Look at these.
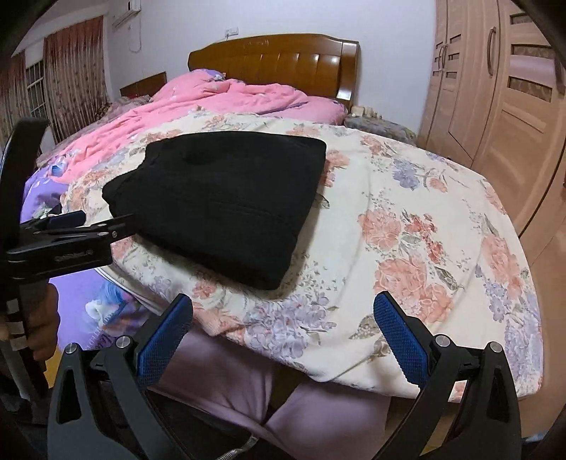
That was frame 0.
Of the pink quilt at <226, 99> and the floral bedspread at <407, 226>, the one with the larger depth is the pink quilt.
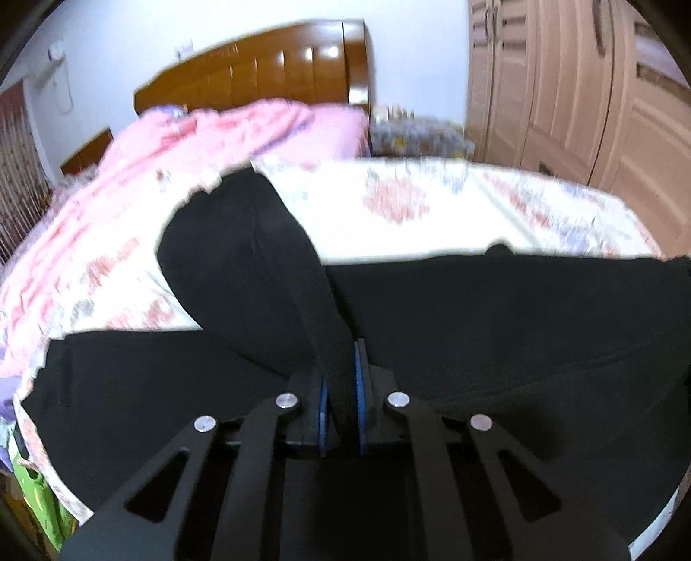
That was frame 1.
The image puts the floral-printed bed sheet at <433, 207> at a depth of 298mm.
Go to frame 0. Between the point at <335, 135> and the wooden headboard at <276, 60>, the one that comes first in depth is the point at <335, 135>.
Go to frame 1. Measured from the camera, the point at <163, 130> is 950mm away.
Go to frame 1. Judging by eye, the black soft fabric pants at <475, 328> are 164mm from the camera.
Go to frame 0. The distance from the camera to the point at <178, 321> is 90mm.
